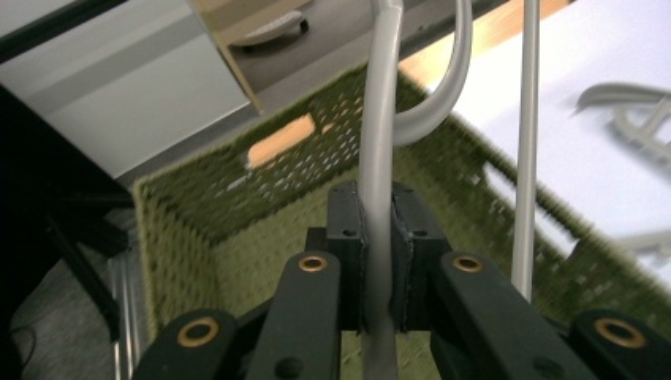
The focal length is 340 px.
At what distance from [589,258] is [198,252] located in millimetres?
320

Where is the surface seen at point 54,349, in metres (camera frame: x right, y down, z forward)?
(-0.914, 0.517, 1.107)

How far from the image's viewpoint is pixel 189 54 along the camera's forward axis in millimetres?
1232

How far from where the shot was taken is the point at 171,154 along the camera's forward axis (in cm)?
144.3

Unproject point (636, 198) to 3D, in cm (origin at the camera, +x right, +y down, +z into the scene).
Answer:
(26.4, 0.8, 29.9)

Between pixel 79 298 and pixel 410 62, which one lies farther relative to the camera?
pixel 79 298

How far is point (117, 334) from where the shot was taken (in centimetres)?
108.1

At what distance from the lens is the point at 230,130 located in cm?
149.8

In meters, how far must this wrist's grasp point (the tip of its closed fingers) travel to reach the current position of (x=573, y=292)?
0.189

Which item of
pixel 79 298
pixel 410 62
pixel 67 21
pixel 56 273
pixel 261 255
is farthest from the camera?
pixel 56 273

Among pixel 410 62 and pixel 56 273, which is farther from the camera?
pixel 56 273

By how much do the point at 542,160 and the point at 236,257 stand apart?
0.332 metres

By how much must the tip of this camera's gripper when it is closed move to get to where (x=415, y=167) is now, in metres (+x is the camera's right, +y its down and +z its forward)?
(0.076, -0.032, 0.258)

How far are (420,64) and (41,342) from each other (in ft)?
4.744

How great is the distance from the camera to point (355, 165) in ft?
1.310

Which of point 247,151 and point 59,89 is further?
point 59,89

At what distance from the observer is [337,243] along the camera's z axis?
7.8 cm

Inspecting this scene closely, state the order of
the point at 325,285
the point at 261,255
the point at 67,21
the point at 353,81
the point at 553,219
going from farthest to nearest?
the point at 67,21 → the point at 261,255 → the point at 353,81 → the point at 553,219 → the point at 325,285

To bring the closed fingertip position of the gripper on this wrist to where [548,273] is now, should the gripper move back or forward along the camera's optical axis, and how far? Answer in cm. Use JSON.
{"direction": "forward", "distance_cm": 12.7}

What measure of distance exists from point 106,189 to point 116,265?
28.5 centimetres

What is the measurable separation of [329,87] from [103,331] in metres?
1.212

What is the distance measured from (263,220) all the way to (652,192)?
14.61 inches

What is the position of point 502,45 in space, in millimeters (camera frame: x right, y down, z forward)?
(224, -195, 461)

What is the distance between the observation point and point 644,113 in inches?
13.62

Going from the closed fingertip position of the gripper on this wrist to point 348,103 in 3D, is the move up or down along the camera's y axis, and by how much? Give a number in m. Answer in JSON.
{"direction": "up", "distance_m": 0.094}

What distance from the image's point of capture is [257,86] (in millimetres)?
1640

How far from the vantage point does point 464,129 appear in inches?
9.59
